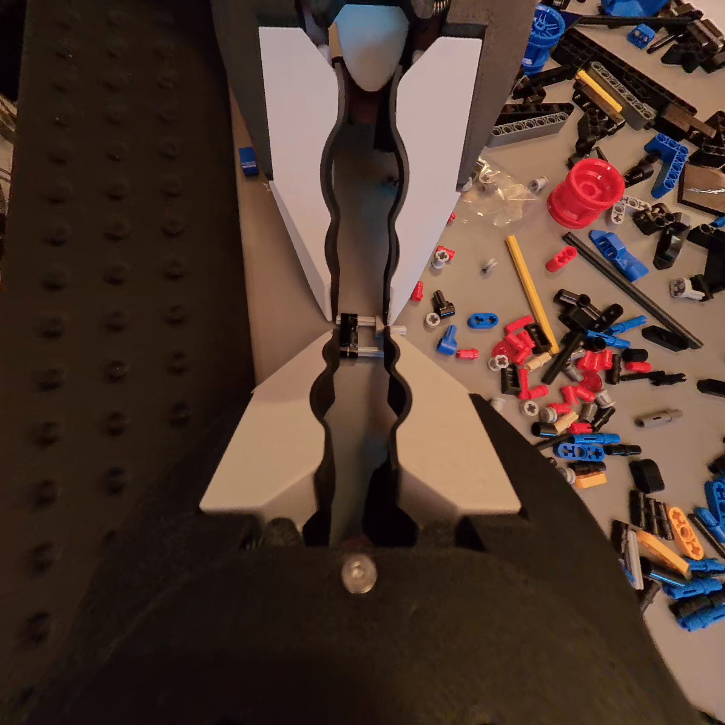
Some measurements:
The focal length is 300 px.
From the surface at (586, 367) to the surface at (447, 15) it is 0.155 m.
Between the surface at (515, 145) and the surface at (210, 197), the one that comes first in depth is the surface at (210, 197).
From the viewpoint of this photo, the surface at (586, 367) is 0.158 m away.
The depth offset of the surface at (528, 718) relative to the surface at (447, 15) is -0.053 m.
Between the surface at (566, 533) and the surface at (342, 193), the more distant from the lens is the surface at (342, 193).
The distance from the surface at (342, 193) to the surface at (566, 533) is 0.183 m.
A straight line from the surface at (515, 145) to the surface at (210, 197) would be 0.188 m long.
